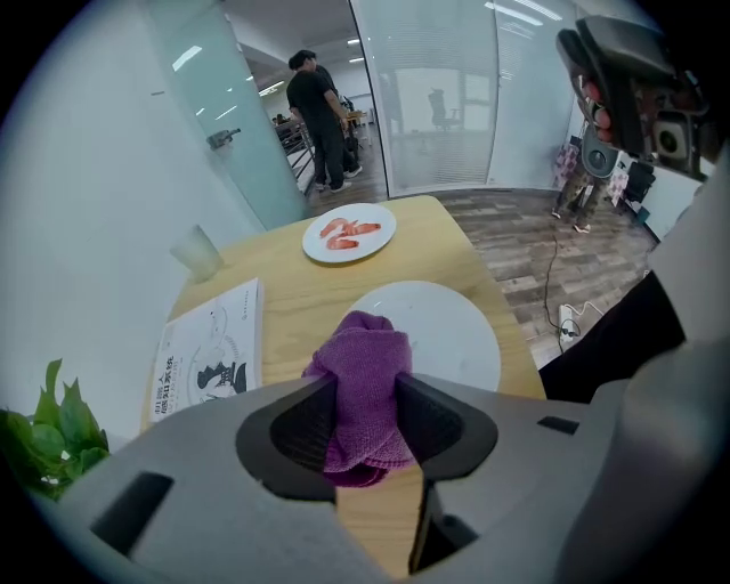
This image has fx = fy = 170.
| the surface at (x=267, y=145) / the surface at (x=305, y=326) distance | 1.573 metres |
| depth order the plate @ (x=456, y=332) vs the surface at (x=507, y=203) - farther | the surface at (x=507, y=203) |
